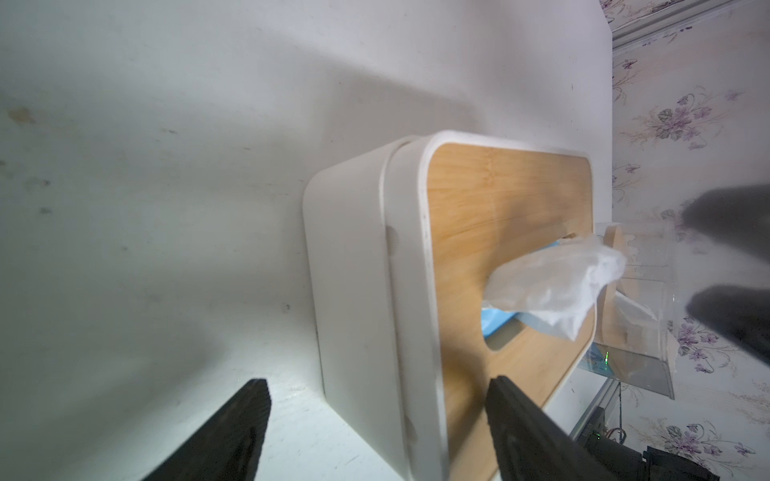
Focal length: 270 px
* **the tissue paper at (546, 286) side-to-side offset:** right: 5.9 cm
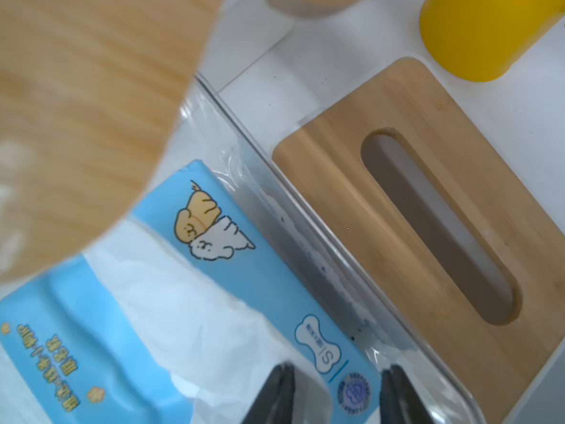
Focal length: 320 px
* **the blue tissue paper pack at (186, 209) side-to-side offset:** left: 6.4 cm
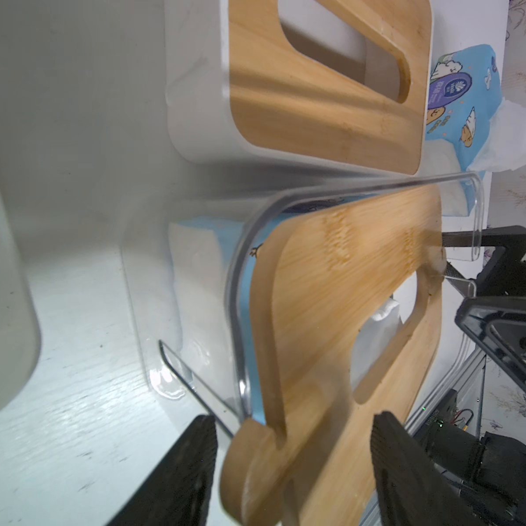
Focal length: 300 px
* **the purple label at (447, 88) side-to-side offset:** right: 15.2 cm
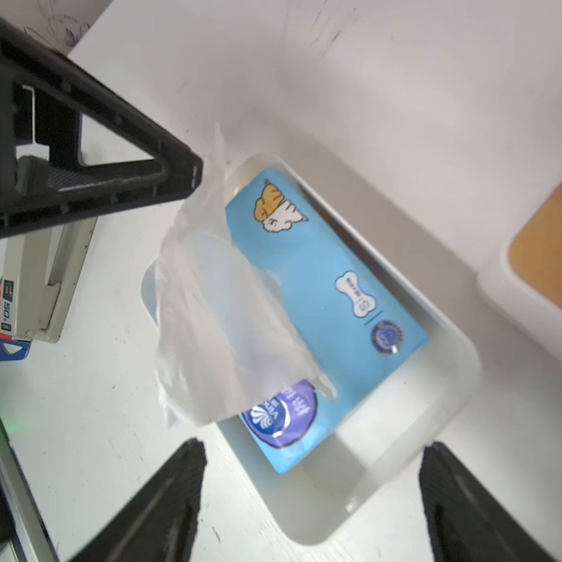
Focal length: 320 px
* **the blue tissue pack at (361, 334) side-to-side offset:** right: 2.6 cm
